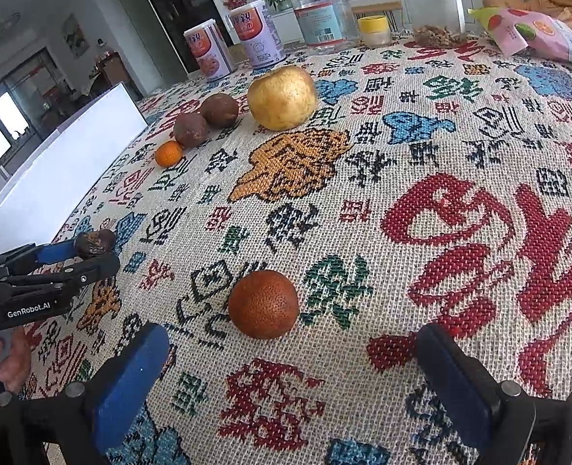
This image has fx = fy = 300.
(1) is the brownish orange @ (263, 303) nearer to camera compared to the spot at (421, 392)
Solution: No.
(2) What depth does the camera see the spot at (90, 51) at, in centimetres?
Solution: 330.2 cm.
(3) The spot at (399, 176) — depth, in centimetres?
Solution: Its depth is about 17.3 cm.
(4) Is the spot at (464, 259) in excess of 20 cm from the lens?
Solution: No.
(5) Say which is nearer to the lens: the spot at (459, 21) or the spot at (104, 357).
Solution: The spot at (104, 357) is nearer the lens.
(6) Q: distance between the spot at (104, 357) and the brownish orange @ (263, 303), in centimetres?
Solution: Approximately 12.7 cm.
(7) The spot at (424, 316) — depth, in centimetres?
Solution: About 11.5 cm from the camera.
